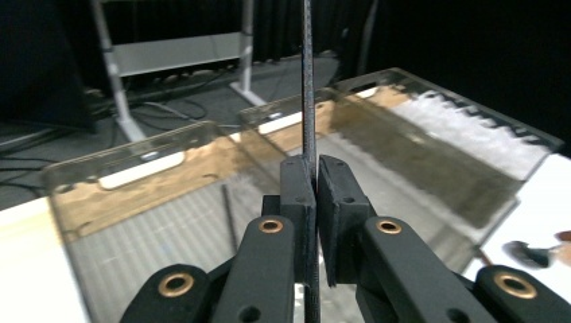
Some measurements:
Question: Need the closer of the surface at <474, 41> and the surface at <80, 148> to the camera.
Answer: The nearer one is the surface at <474, 41>.

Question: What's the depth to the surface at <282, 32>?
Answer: 7.2 ft from the camera.

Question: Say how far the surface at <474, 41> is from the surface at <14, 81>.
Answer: Approximately 5.4 ft.

